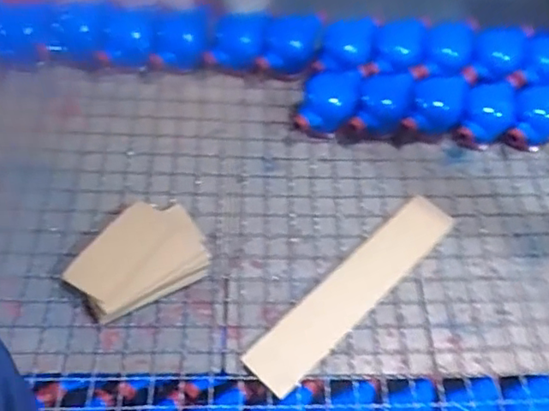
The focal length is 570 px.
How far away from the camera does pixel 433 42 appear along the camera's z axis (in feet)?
3.019

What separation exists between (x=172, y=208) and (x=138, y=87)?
0.266 metres

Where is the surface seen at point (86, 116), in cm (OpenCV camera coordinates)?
(-30.4, -14.4, 93.3)

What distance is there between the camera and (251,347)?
0.714m

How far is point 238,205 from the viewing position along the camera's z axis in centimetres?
84.6

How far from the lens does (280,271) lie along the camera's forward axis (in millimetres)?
793

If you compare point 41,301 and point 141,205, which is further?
point 141,205

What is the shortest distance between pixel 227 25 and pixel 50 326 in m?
0.508

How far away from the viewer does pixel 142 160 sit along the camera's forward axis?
0.881 metres

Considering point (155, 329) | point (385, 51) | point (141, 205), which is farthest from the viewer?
point (385, 51)

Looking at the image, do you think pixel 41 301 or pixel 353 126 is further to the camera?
pixel 353 126

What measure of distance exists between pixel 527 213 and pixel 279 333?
418mm

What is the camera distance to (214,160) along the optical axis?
2.923 feet

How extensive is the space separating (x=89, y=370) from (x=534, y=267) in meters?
0.610

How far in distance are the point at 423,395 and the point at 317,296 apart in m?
0.180

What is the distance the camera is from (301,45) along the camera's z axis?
94.6cm

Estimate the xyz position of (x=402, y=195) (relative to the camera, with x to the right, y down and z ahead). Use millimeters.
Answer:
(193, -15, 862)

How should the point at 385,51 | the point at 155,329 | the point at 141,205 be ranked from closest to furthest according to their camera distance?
the point at 155,329 → the point at 141,205 → the point at 385,51

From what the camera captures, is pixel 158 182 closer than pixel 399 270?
No

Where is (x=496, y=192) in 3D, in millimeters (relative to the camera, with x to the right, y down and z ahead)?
(337, -20, 864)

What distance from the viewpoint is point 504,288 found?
0.779 m

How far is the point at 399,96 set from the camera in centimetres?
89.5

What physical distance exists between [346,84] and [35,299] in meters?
0.553
